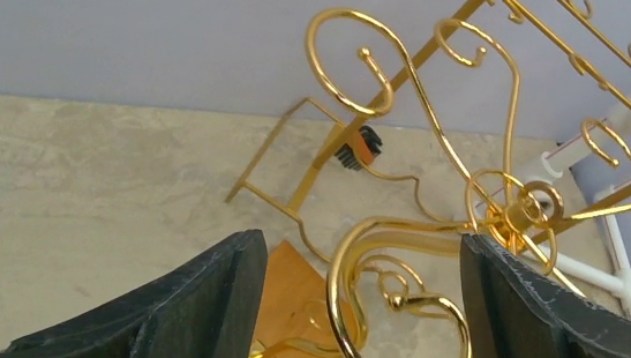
1. From the camera's point of view, is pixel <336, 206> or pixel <139, 79> farther away?
Seen from the camera, of pixel <139, 79> and pixel <336, 206> the further one is pixel <336, 206>.
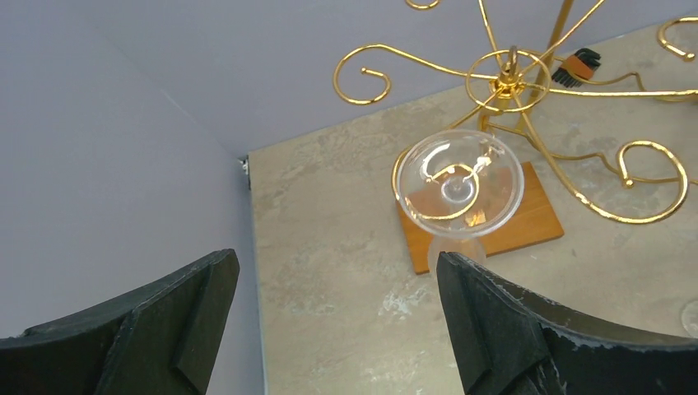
2. From the camera's point of view, is pixel <166, 341> or pixel <421, 329> farther away?
Seen from the camera, of pixel <421, 329> and pixel <166, 341> the further one is pixel <421, 329>.
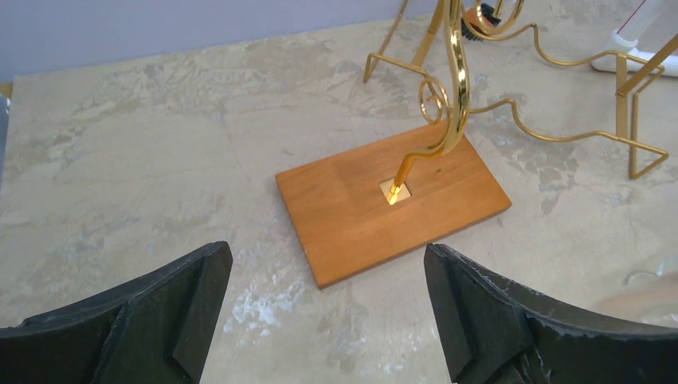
3. From the camera's point of view, is pixel <231, 336> or pixel <140, 286> farther away?
Seen from the camera, of pixel <140, 286> and pixel <231, 336> the further one is pixel <231, 336>.
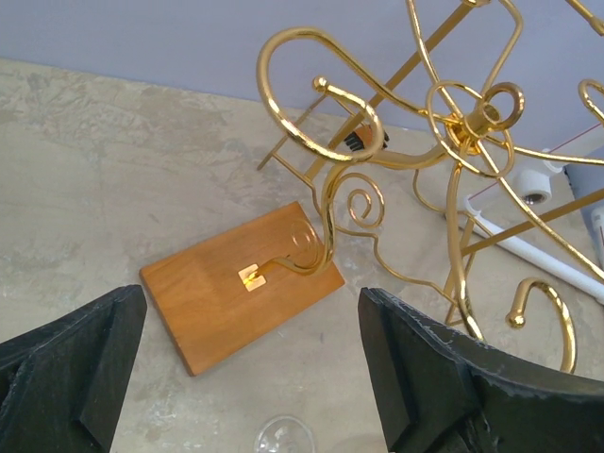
4. From the camera's point of view, is pixel <329, 326> or pixel <574, 100> farther away?
Seen from the camera, of pixel <574, 100> and pixel <329, 326> the further one is pixel <574, 100>.
